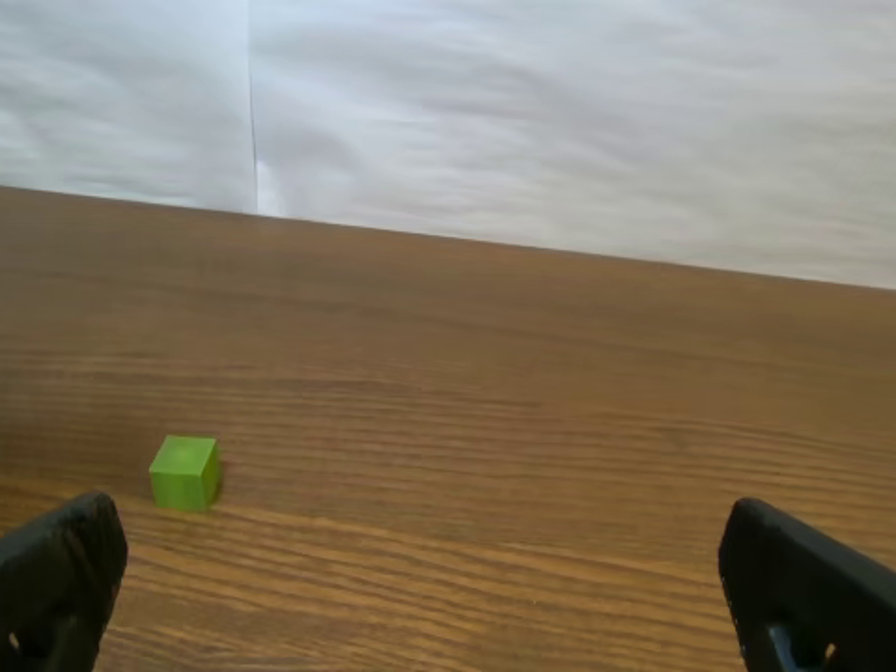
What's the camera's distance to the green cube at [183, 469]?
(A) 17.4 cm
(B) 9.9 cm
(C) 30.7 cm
(C)
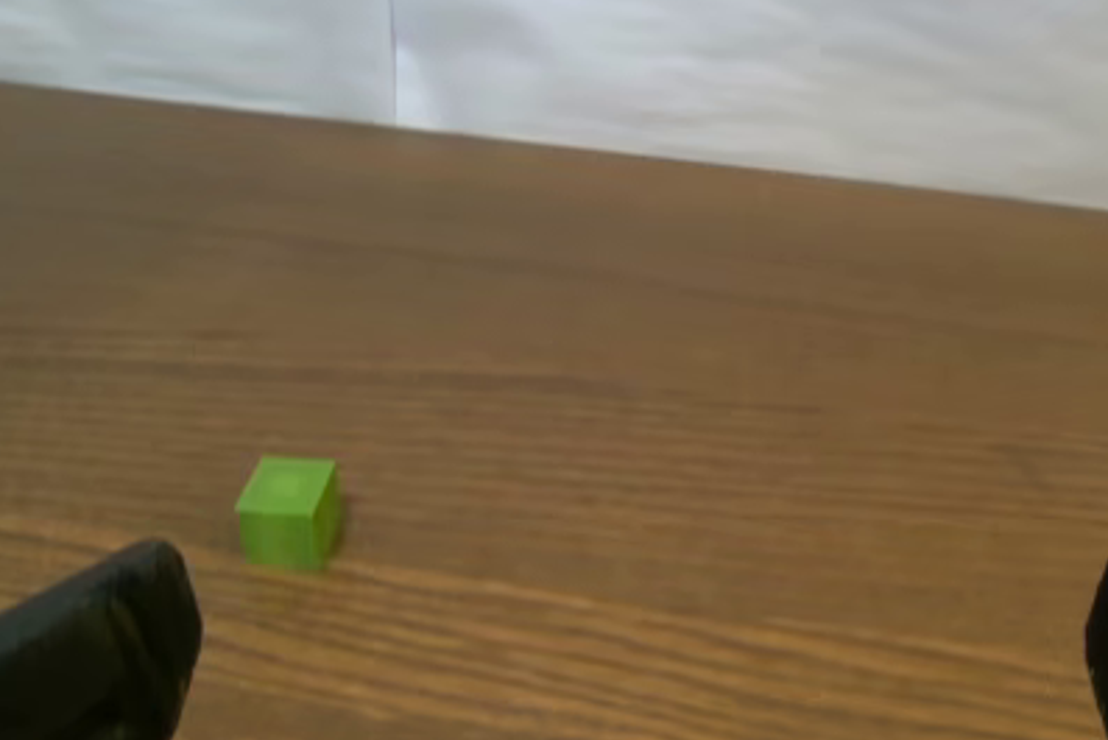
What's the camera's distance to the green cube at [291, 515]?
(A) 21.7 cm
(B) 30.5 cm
(B)
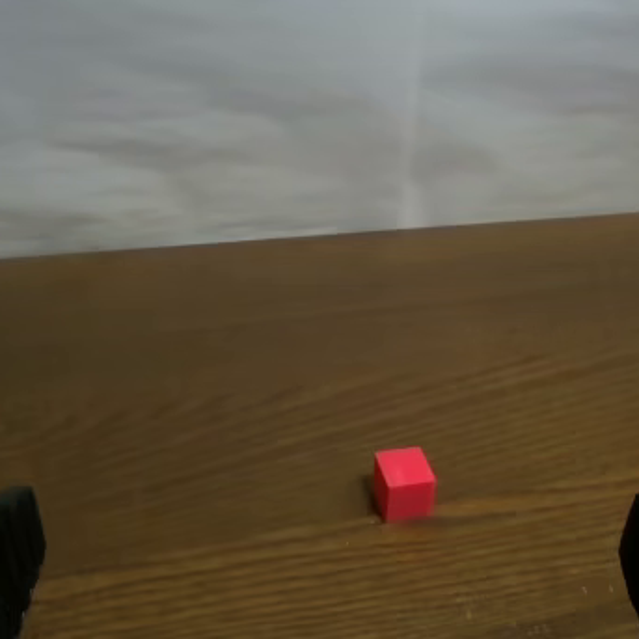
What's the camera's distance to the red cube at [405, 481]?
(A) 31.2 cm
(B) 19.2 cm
(A)
